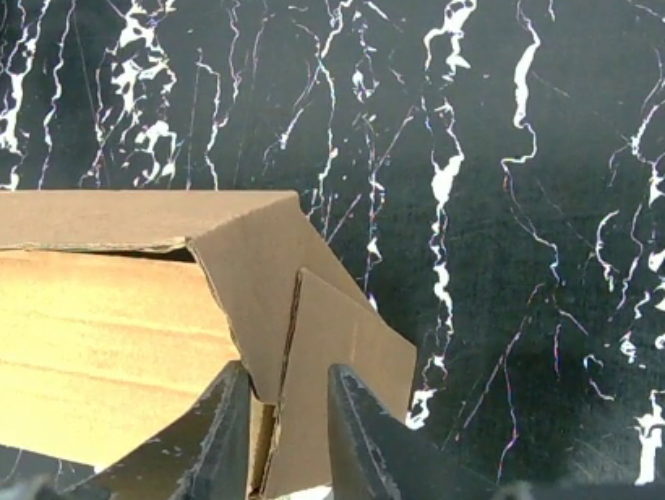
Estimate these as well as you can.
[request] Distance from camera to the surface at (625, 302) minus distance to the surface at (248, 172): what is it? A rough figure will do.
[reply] -8 centimeters
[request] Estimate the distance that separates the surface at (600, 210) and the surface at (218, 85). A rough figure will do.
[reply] 24 centimeters
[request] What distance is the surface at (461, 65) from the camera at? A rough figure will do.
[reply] 37 centimeters
